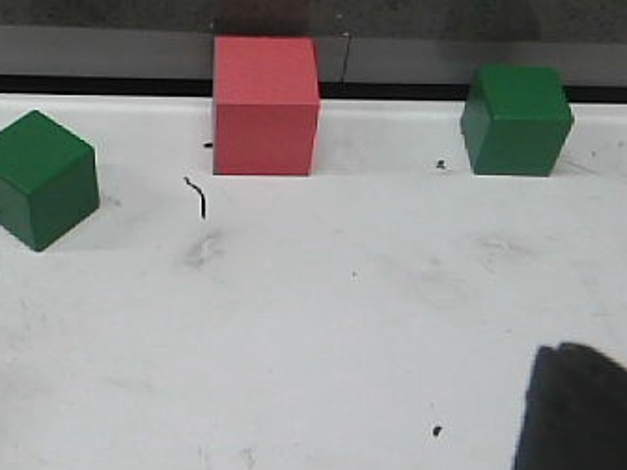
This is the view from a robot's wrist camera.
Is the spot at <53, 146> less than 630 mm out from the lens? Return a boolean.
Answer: true
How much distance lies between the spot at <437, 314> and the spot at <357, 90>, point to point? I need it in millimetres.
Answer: about 182 mm
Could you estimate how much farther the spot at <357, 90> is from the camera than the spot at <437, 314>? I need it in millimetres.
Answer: about 110 mm
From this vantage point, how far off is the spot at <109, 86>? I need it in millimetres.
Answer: about 592 mm
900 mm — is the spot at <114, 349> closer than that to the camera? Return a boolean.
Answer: true
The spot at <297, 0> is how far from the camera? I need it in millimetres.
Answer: about 538 mm
